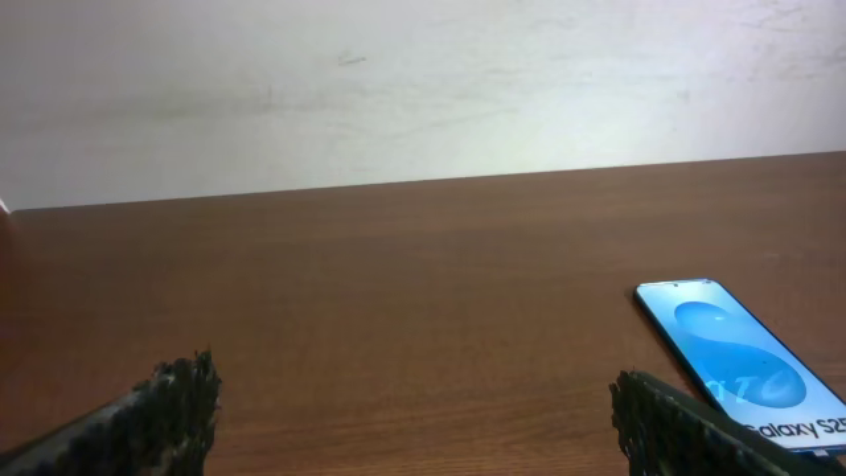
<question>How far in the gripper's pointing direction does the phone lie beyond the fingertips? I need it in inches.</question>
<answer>approximately 5.7 in</answer>
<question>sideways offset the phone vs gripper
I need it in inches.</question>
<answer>right by 8.8 in</answer>
